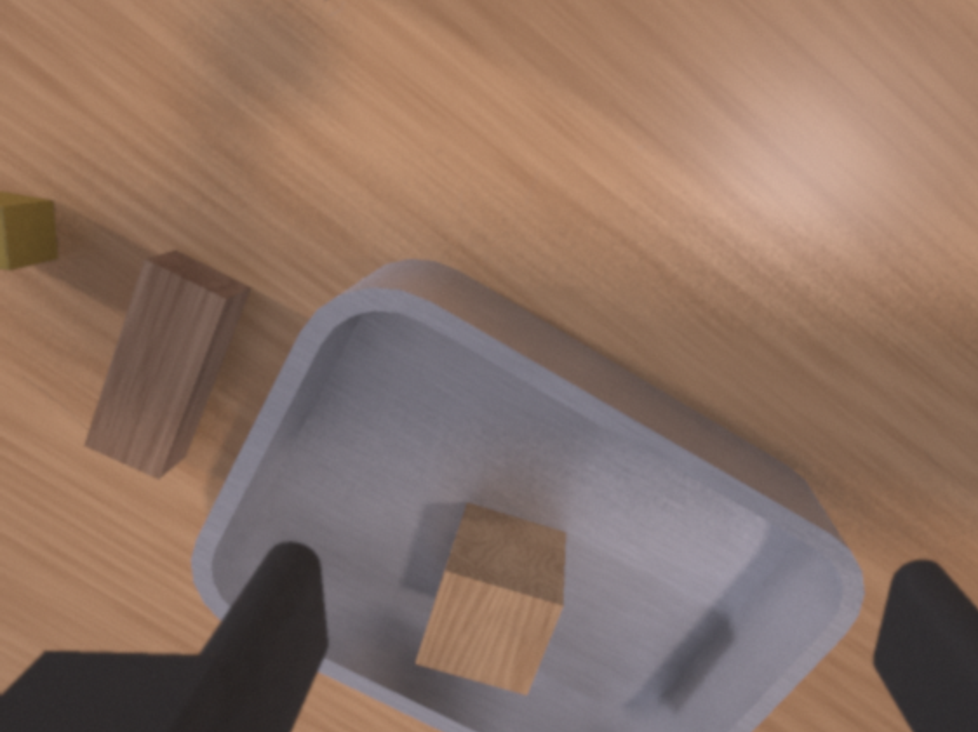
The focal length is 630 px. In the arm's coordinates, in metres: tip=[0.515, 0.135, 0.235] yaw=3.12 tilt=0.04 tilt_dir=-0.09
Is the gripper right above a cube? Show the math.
Cube: pixel (496, 600)
Spot straight below the gripper: (591, 325)
Offset right in the image: about -0.030 m
Offset up in the image: about -0.091 m
Image right, in the arm's axes = (cos(yaw), sin(yaw)) = (cos(3.12), sin(3.12)) = (-1.000, 0.022)
Image up, in the arm's axes = (-sin(yaw), cos(yaw)) = (-0.022, -1.000)
Move = offset right * image right + offset up * image up = -0.030 * (-1.000, 0.022) + (-0.091) * (-0.022, -1.000) = (0.032, 0.090) m
Goal = tip + move = (0.515, 0.135) + (0.032, 0.090) = (0.547, 0.225) m
Length of the move = sqrt(0.032^2 + 0.090^2) = 0.096 m
Lined up (within 0.02 m)? 0.096 >= 0.02, so no
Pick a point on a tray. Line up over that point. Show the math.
Tray: pixel (641, 534)
Spot straight below the gripper: (591, 325)
Offset right in the image: about 0.025 m
Offset up in the image: about -0.091 m
Image right, in the arm's axes = (cos(yaw), sin(yaw)) = (cos(3.12), sin(3.12)) = (-1.000, 0.022)
Image up, in the arm's axes = (-sin(yaw), cos(yaw)) = (-0.022, -1.000)
Move = offset right * image right + offset up * image up = 0.025 * (-1.000, 0.022) + (-0.091) * (-0.022, -1.000) = (-0.023, 0.092) m
Goal = tip + move = (0.515, 0.135) + (-0.023, 0.092) = (0.492, 0.227) m
Length of the move = sqrt((-0.023)^2 + 0.092^2) = 0.095 m
Already lined up (within 0.02 m)? 0.095 >= 0.02, so no
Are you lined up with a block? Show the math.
Block: pixel (166, 362)
Spot straight below the gripper: (591, 325)
Offset right in the image: about -0.159 m
Offset up in the image: about -0.016 m
Image right, in the arm's axes = (cos(yaw), sin(yaw)) = (cos(3.12), sin(3.12)) = (-1.000, 0.022)
Image up, in the arm's axes = (-sin(yaw), cos(yaw)) = (-0.022, -1.000)
Move = offset right * image right + offset up * image up = -0.159 * (-1.000, 0.022) + (-0.016) * (-0.022, -1.000) = (0.159, 0.013) m
Goal = tip + move = (0.515, 0.135) + (0.159, 0.013) = (0.674, 0.148) m
Length of the move = sqrt(0.159^2 + 0.013^2) = 0.160 m
Lined up (within 0.02 m)? 0.160 >= 0.02, so no
